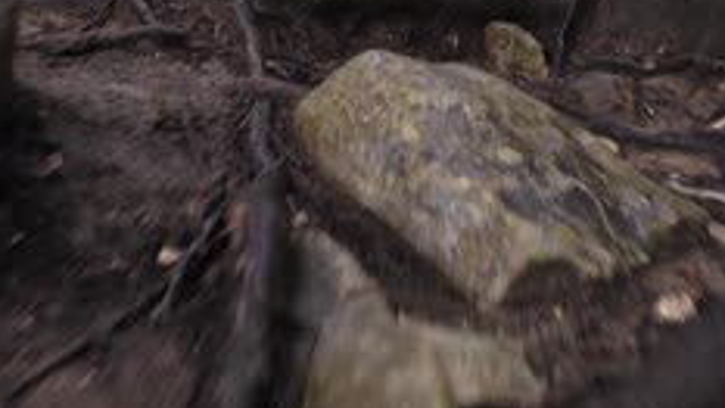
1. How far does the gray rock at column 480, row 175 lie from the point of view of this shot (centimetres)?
That's 94.5 cm.
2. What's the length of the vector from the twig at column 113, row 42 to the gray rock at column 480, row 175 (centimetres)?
About 88.8 cm.
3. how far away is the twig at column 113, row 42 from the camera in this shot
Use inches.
60.3 in from the camera.
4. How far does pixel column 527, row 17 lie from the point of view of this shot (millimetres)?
Roughly 1576 mm from the viewpoint.
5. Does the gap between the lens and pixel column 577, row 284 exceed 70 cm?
Yes
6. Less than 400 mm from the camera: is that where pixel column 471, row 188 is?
No
